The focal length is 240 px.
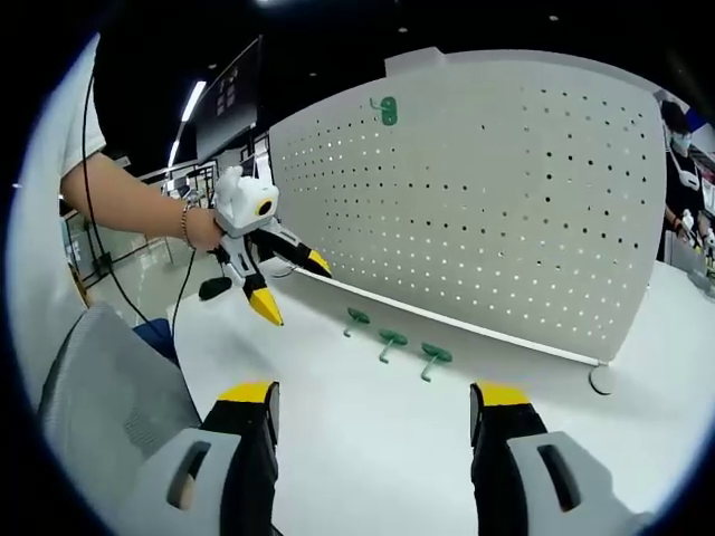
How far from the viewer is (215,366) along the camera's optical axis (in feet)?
0.930

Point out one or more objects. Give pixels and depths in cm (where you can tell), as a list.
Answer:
- white pegboard [503, 190]: 23.0 cm
- round grommet [603, 380]

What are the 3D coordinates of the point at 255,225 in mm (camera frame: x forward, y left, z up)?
(284, 153, 66)

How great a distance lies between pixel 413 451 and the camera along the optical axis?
17.6 centimetres

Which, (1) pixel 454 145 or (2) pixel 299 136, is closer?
(1) pixel 454 145

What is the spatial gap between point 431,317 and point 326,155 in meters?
0.331

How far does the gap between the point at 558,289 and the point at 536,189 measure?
0.125m

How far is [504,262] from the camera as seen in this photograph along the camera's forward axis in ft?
0.861

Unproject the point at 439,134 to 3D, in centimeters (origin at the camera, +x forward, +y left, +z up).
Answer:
(24.8, -8.6, 17.4)

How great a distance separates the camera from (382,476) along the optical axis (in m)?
0.154

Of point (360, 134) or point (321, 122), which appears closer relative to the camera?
point (360, 134)

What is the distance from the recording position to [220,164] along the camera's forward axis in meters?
4.096

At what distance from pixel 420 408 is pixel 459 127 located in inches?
12.78

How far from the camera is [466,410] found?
0.687 ft

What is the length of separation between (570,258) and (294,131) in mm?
517

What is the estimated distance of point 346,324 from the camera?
0.374m

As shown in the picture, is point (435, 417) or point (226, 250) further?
point (226, 250)

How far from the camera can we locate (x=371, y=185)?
346 mm
